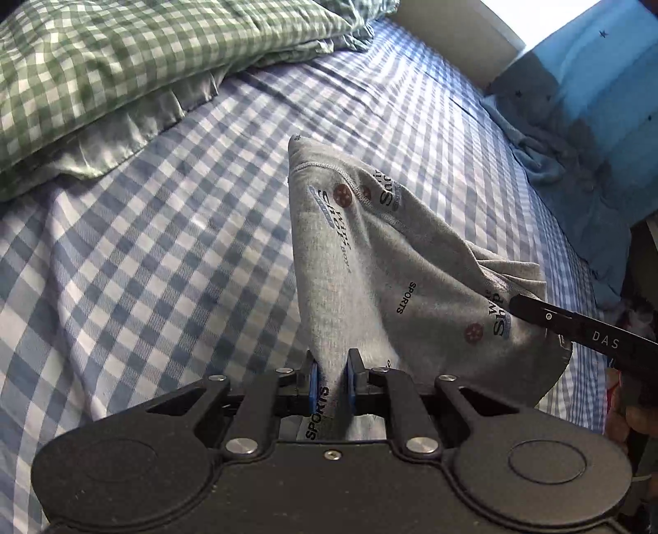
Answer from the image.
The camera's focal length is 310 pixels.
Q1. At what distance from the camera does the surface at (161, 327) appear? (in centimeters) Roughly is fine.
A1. 22

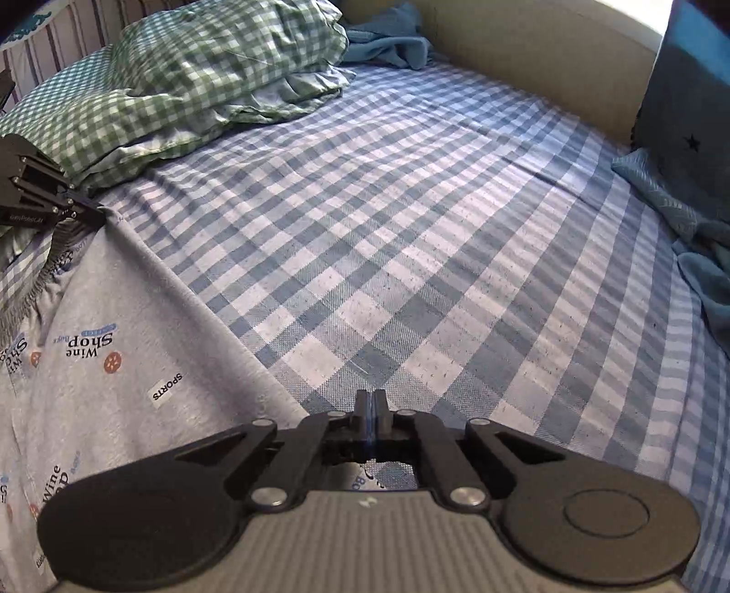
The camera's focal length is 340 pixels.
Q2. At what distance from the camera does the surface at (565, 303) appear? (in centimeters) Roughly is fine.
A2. 26

